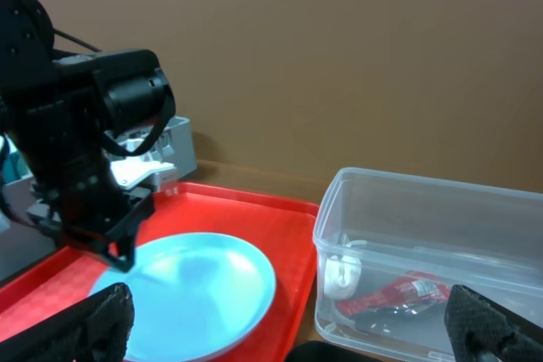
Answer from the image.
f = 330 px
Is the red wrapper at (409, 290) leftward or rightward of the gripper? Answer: right
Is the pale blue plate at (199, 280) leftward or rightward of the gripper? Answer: left
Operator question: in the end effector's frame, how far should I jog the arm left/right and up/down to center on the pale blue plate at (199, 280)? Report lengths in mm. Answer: left: 101 mm, down: 181 mm
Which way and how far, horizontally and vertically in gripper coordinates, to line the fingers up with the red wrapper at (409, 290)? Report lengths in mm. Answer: right: 108 mm, down: 141 mm
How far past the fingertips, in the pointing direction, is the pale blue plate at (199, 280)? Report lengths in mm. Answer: approximately 211 mm
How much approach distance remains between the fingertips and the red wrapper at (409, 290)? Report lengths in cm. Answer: approximately 15.5 cm
